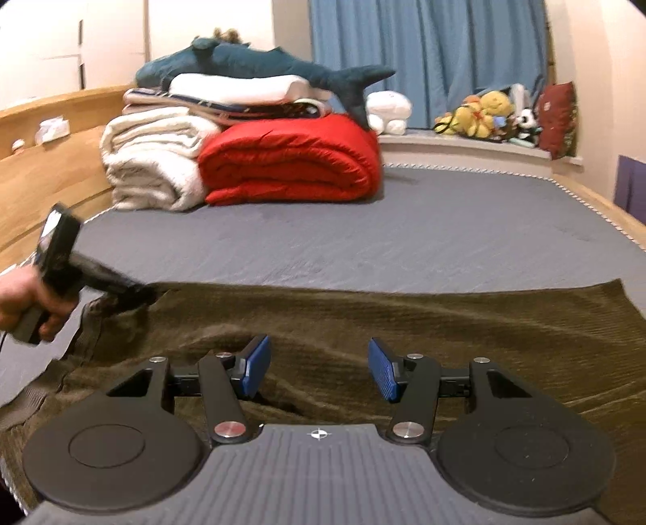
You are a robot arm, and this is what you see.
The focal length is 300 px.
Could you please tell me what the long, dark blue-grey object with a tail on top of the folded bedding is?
A plush sea animal toy
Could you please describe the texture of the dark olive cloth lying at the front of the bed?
It has a ribbed texture with fine raised lines.
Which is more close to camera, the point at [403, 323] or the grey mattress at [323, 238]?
the point at [403, 323]
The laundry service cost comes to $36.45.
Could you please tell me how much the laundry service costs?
The laundry service costs $36.45.
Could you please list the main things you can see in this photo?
I can see a bed with folded bedding, several plush toys, a blue curtain, a dark olive cloth, a hand holding a black device, and a robot gripper.
